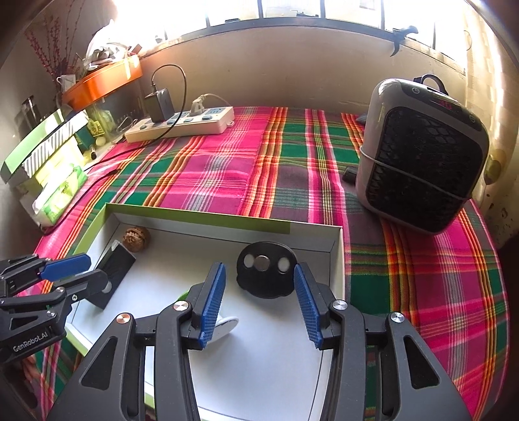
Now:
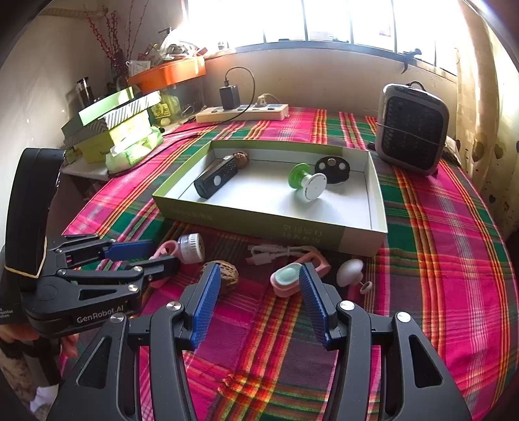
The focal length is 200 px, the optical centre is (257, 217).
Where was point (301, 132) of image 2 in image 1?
[242, 157]
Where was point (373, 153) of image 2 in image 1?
[350, 194]
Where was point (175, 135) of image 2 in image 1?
[101, 166]
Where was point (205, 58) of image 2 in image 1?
[141, 57]
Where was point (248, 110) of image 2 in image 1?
[179, 123]
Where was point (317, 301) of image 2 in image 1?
on the gripper
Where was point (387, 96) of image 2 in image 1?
[385, 102]
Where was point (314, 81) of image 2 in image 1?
[272, 69]
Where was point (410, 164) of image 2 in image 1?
[411, 223]
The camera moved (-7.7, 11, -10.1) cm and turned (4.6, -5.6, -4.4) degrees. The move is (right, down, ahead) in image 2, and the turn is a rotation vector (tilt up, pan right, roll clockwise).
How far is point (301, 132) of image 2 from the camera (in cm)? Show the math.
Same point in image 1: (242, 157)
Lens distortion: too large to triangulate
Depth by eye ~ 36.6 cm
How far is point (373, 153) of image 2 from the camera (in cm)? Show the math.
Same point in image 1: (350, 194)
Lens distortion: too large to triangulate
Depth by eye ~ 29.1 cm
